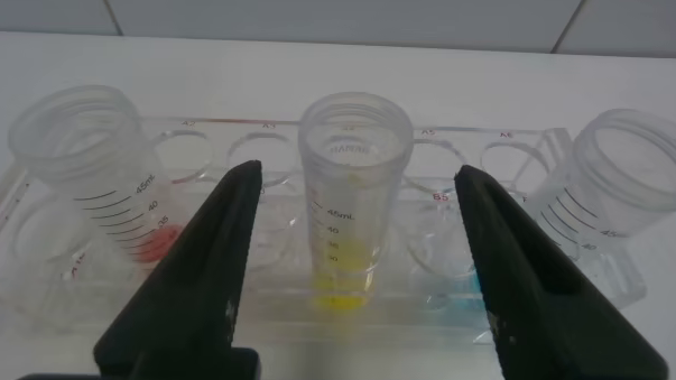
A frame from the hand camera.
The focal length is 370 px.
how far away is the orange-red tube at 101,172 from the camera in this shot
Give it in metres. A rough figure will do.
0.09
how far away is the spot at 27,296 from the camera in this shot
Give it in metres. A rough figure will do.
0.19
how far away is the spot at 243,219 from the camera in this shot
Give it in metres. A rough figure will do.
0.10
